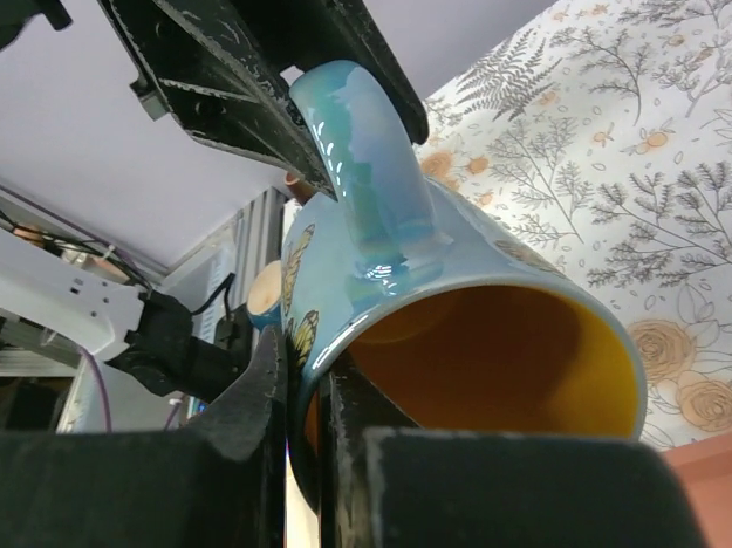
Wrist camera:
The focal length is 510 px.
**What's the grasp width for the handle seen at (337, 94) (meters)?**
approximately 0.019 meters

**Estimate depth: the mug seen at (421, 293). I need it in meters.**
approximately 0.101 meters

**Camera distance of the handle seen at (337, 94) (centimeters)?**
approximately 11.5 centimeters

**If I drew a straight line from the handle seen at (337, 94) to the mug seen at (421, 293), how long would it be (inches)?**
approximately 1.9 inches

